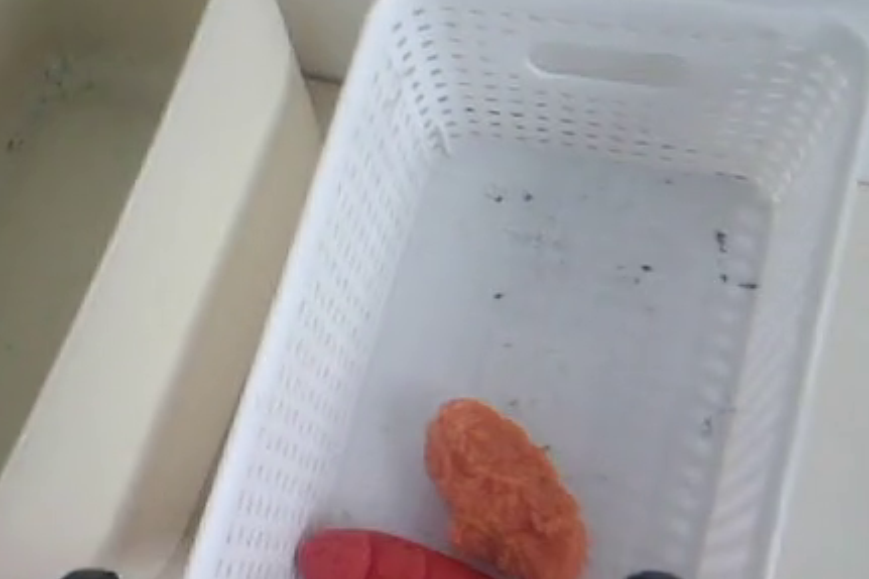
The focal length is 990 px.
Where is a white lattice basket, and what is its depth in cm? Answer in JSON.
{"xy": [579, 198], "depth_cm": 36.3}
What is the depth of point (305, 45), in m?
0.382
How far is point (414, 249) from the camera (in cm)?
37.5
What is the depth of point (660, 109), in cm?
32.8
